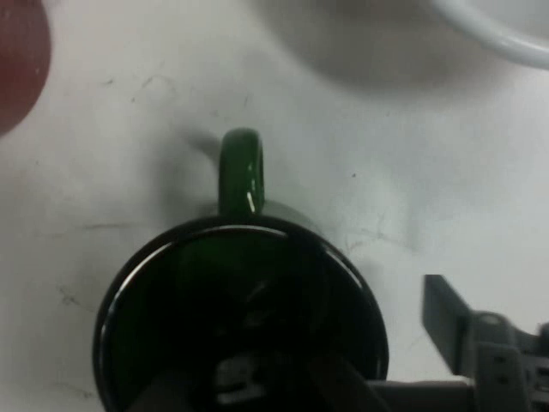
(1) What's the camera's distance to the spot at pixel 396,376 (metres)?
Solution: 0.241 m
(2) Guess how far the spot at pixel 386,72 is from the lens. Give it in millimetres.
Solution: 219 mm
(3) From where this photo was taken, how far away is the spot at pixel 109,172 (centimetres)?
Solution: 22.7 cm
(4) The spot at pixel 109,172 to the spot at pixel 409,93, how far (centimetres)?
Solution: 13.3 cm
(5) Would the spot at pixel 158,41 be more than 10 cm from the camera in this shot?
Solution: Yes
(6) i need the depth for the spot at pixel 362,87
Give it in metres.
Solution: 0.220 m
